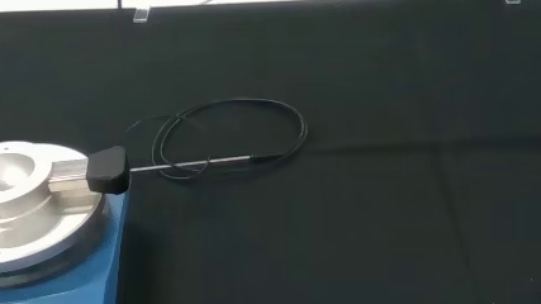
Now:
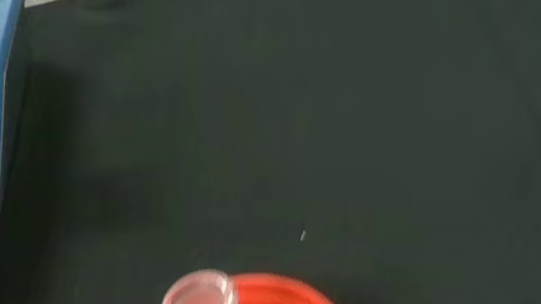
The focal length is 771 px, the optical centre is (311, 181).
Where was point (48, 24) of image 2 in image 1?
[140, 193]
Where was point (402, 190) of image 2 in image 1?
out of view
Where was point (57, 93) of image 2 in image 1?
[146, 251]
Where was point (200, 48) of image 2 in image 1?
[253, 230]
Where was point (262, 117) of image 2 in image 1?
[295, 292]
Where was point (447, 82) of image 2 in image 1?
[429, 285]
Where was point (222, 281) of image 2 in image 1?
out of view
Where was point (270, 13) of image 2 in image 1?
[305, 208]
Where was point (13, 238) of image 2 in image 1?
out of view
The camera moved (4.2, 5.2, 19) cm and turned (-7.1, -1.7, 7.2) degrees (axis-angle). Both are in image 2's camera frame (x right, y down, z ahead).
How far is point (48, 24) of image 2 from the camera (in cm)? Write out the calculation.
Match in image 1: (140, 193)
Lens distortion: small
Without the rotation = (140, 193) rotated by (7.1, 1.7, -7.2) degrees = (160, 118)
Disparity in x = 160 - 48 = 112 px
Pixels from centre = 160 - 311 = -151 px
Depth = (focal length * move right - pixels from centre * move ahead) / disparity = (771 * 4.2 - (-151) * 19) / 112 = (3238.2 - (-2869)) / 112 = 6107.2 / 112 = 54.5 cm
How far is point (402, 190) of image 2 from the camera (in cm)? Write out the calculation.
Match in image 1: out of view, so can't triangulate
Depth: about 40.8 cm
